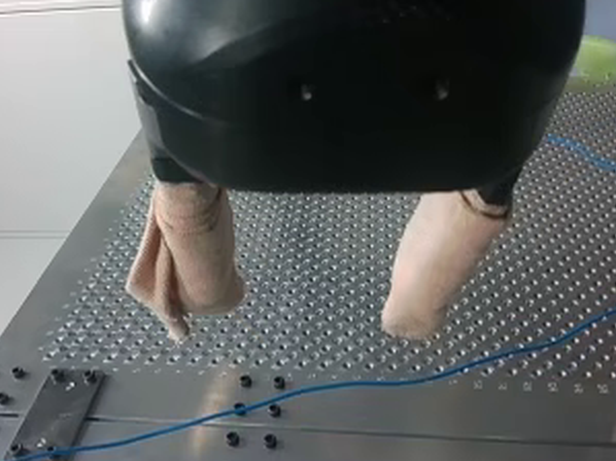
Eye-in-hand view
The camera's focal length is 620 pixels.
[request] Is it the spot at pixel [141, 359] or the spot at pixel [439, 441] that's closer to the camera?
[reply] The spot at pixel [439, 441], I think.
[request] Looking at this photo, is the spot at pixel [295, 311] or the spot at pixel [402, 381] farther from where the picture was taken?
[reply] It's the spot at pixel [295, 311].
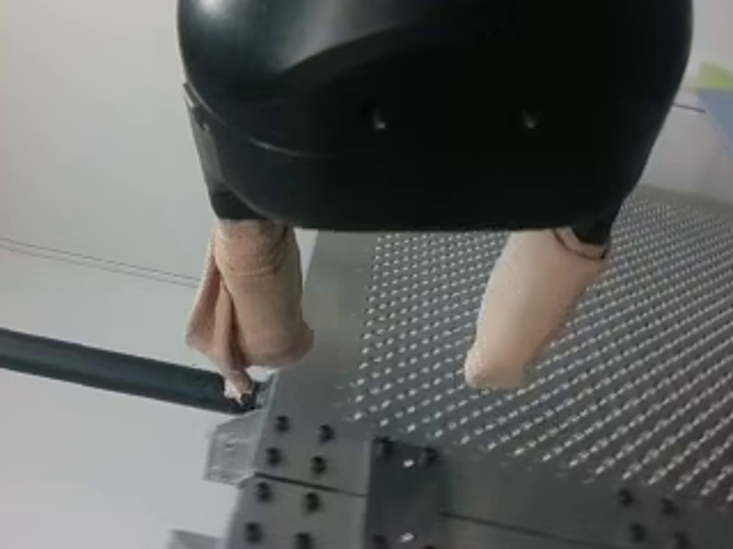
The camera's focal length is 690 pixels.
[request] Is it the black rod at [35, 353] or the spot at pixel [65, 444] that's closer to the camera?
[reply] The black rod at [35, 353], I think.
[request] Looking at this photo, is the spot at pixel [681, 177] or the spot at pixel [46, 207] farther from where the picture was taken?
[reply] It's the spot at pixel [46, 207].
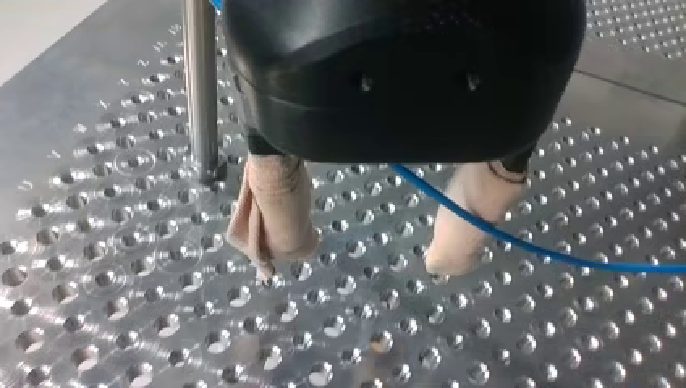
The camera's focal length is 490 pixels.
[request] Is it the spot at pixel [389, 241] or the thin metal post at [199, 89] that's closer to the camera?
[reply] The thin metal post at [199, 89], I think.
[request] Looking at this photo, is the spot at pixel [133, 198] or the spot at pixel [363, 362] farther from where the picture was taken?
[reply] It's the spot at pixel [133, 198].
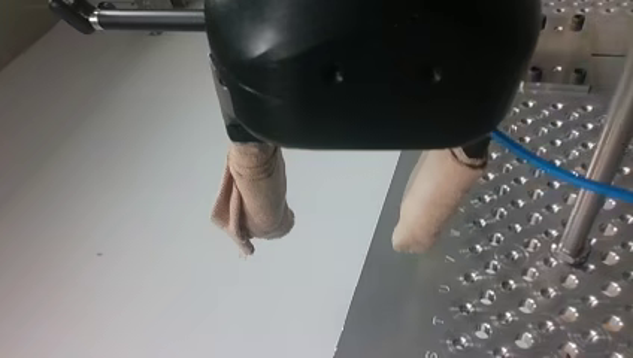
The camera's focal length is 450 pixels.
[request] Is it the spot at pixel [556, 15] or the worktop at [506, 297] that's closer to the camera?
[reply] The worktop at [506, 297], I think.
